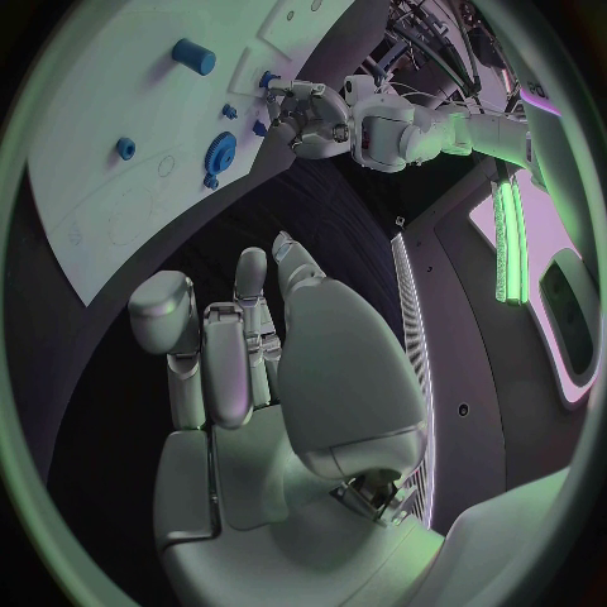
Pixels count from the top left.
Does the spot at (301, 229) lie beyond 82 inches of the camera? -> no
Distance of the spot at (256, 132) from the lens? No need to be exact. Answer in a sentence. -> The spot at (256, 132) has a depth from the camera of 10 inches.
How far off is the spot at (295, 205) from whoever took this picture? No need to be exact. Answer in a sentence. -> The spot at (295, 205) sits 47 inches from the camera.
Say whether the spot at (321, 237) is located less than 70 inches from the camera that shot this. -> yes
